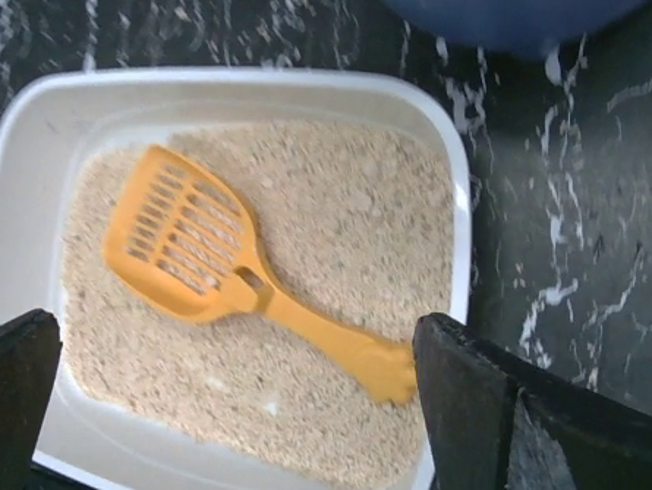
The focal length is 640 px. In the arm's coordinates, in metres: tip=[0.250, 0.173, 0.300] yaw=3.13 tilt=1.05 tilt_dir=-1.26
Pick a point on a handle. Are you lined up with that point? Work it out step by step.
Handle: pixel (367, 354)
Spot straight below the gripper: (464, 313)
Error right in the image: about -0.051 m
Error up in the image: about -0.024 m
Image right, in the arm's axes = (cos(yaw), sin(yaw)) = (cos(3.13), sin(3.13)) = (-1.000, 0.012)
Image up, in the arm's axes = (-sin(yaw), cos(yaw)) = (-0.012, -1.000)
Move = error right * image right + error up * image up = -0.051 * (-1.000, 0.012) + (-0.024) * (-0.012, -1.000) = (0.051, 0.023) m
Target = tip + move = (0.250, 0.173) + (0.051, 0.023) = (0.301, 0.196) m
Length of the move = sqrt(0.051^2 + 0.023^2) = 0.056 m
Lined up (within 0.02 m)? 0.056 >= 0.02, so no
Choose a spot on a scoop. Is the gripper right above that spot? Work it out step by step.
Scoop: pixel (180, 250)
Spot straight below the gripper: (464, 313)
Error right in the image: about -0.196 m
Error up in the image: about 0.048 m
Image right, in the arm's axes = (cos(yaw), sin(yaw)) = (cos(3.13), sin(3.13)) = (-1.000, 0.012)
Image up, in the arm's axes = (-sin(yaw), cos(yaw)) = (-0.012, -1.000)
Move = error right * image right + error up * image up = -0.196 * (-1.000, 0.012) + 0.048 * (-0.012, -1.000) = (0.195, -0.050) m
Target = tip + move = (0.250, 0.173) + (0.195, -0.050) = (0.445, 0.123) m
Length of the move = sqrt(0.195^2 + (-0.050)^2) = 0.201 m
Lined up (within 0.02 m)? 0.201 >= 0.02, so no
